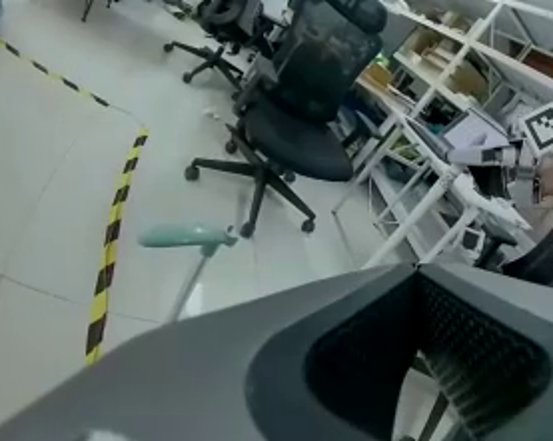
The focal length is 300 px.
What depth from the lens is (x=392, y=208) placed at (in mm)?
1990

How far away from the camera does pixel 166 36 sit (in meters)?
2.321

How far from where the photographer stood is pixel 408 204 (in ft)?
6.699

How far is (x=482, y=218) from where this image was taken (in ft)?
3.328

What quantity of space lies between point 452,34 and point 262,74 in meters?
1.794

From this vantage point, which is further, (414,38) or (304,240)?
(414,38)

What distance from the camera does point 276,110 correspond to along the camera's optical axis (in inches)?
53.21

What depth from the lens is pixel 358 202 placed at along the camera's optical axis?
2188 mm

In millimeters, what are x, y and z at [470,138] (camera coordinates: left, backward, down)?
(-949, -1258, -375)

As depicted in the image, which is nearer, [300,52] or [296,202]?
[300,52]

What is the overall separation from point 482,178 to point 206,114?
5.908 ft

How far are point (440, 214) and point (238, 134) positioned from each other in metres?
1.659

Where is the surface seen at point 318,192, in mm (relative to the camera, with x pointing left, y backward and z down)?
(-265, -2011, -177)

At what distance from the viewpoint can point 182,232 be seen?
380mm

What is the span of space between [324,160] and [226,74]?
1404mm

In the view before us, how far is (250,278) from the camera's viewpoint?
4.231ft

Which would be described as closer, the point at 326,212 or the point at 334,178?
the point at 334,178

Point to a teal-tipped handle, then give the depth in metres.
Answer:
(188,238), 0.383 metres
